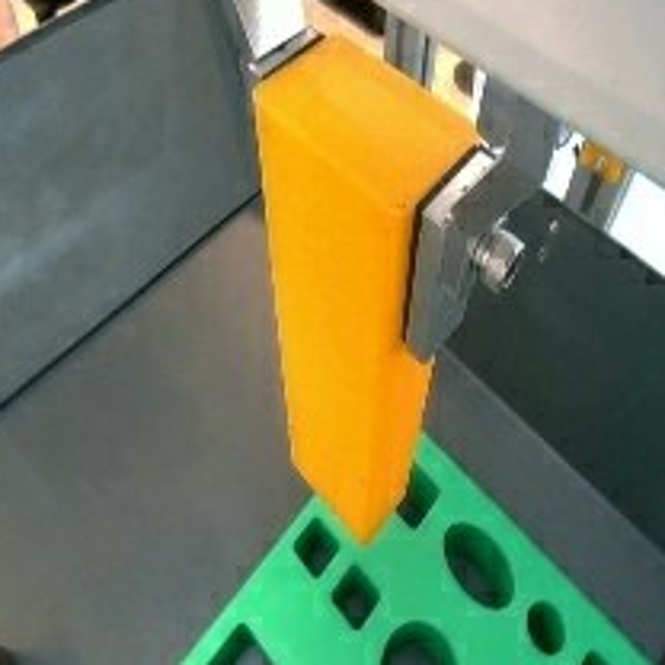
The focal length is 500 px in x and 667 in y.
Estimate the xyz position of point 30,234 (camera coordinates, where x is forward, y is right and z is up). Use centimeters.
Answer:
(48.2, -29.3, 7.1)

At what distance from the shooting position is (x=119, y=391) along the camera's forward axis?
0.48 metres

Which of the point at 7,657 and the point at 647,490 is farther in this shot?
the point at 647,490

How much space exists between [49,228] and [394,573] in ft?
1.34

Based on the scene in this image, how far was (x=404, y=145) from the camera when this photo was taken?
0.11 m

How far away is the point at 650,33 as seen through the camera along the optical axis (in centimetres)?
6.2

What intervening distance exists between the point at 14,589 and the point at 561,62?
0.47 m

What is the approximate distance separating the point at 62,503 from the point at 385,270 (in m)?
0.41

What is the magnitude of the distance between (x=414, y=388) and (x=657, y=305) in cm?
27.2

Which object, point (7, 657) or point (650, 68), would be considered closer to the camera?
point (650, 68)

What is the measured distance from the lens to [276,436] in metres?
0.45

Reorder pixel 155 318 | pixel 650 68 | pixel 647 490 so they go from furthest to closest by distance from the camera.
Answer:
pixel 155 318
pixel 647 490
pixel 650 68

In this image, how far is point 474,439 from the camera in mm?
450

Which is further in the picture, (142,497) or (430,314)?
(142,497)

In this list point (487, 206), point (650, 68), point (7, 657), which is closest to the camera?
point (650, 68)

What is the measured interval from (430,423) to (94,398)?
0.32 metres

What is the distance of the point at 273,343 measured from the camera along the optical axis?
1.644 feet

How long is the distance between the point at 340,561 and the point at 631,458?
242 mm

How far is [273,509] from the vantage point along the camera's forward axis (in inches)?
16.56

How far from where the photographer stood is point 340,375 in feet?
0.53

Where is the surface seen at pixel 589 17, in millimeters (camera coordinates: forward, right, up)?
(65, 33, 31)

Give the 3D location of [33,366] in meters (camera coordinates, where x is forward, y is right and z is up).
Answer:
(0.481, -0.292, -0.025)

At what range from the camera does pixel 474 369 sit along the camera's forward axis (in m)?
0.48
